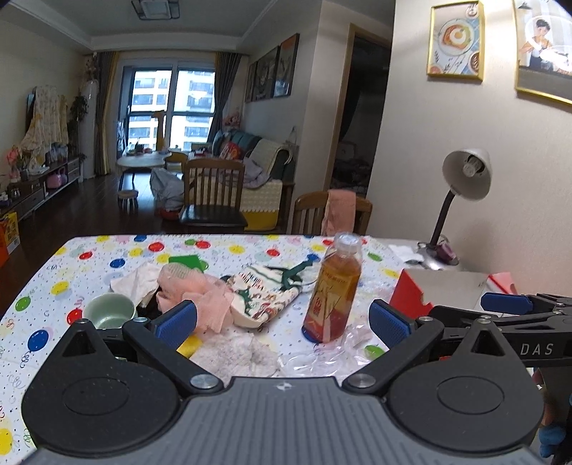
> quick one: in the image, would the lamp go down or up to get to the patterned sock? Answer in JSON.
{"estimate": "down"}
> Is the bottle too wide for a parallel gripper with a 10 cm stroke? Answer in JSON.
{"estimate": false}
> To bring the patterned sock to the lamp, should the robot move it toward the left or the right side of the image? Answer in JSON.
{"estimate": "right"}
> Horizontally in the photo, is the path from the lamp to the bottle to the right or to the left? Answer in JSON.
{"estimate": "left"}
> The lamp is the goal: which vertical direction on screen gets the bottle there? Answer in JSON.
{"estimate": "up"}
